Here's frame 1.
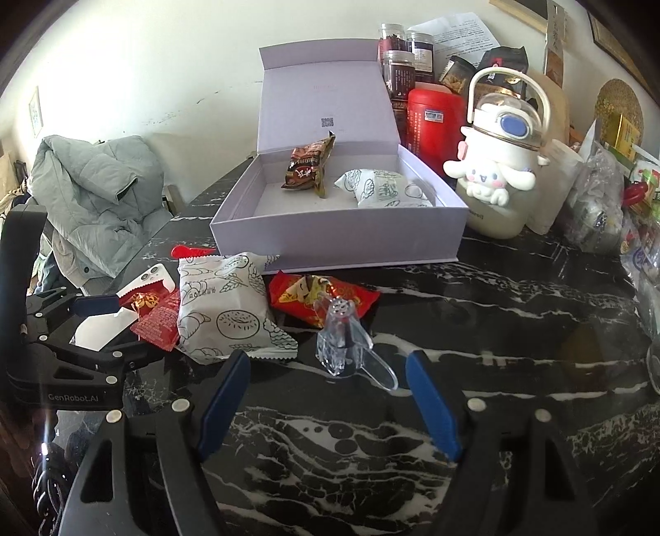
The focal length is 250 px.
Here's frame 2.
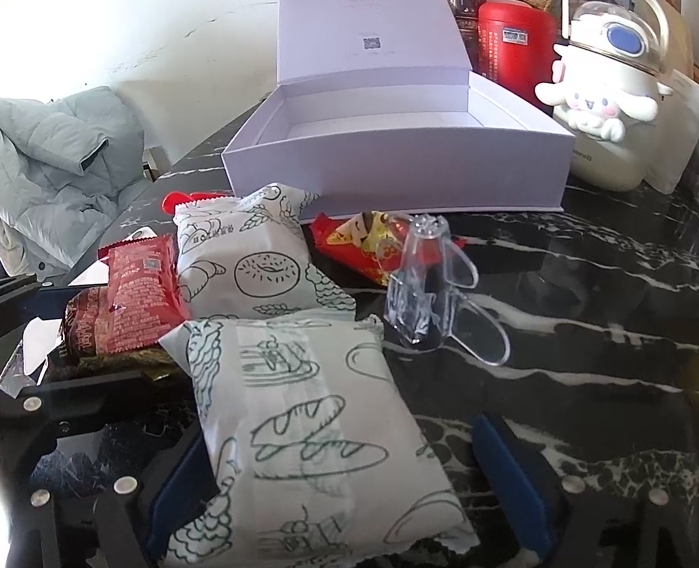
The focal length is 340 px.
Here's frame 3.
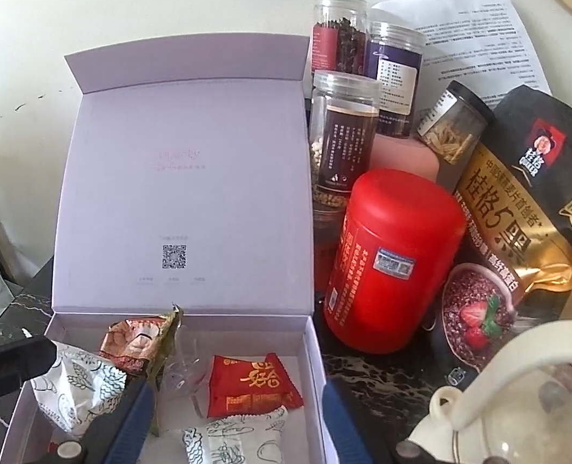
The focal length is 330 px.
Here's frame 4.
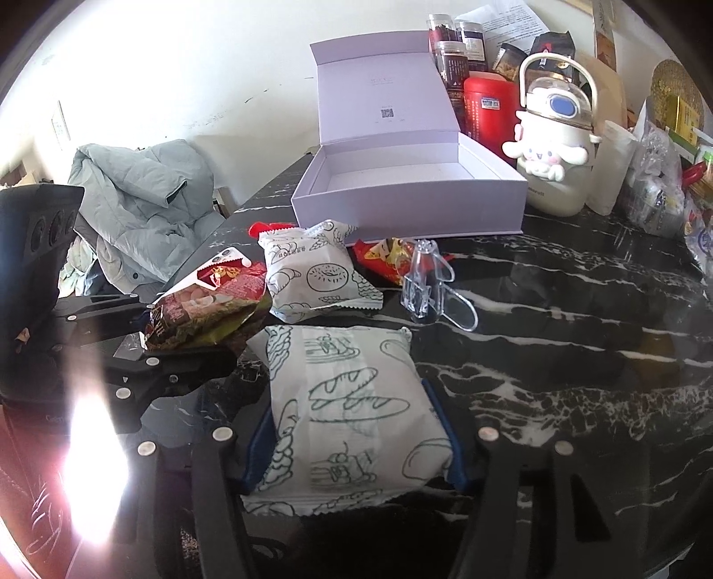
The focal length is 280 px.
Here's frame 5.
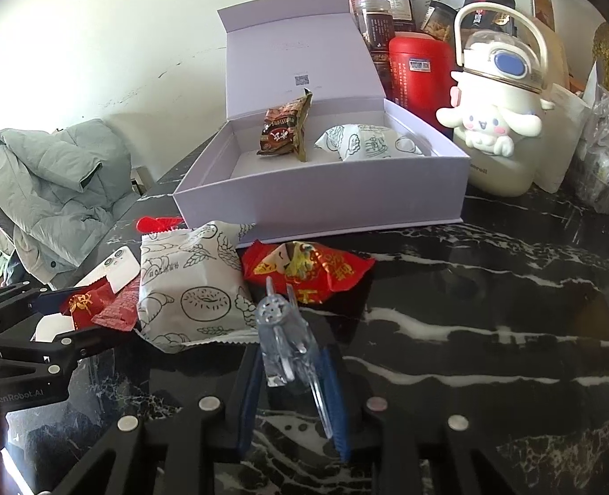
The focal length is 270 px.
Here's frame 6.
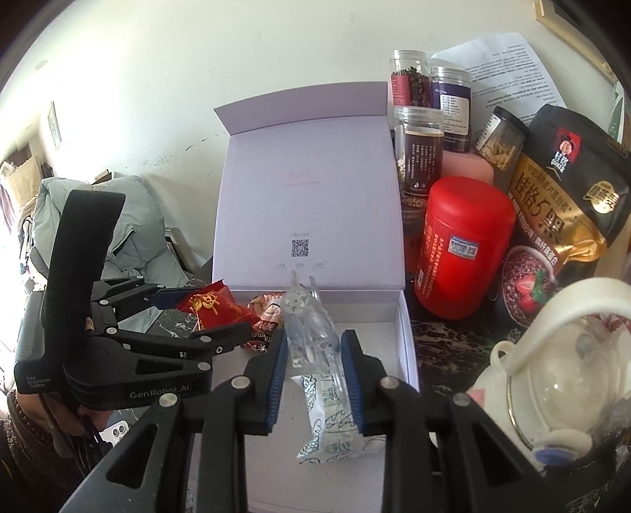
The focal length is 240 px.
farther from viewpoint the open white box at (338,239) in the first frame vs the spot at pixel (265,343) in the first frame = The open white box at (338,239) in the first frame
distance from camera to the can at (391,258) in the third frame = 239 mm
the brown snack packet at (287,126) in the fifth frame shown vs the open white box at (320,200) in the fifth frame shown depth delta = 115 mm
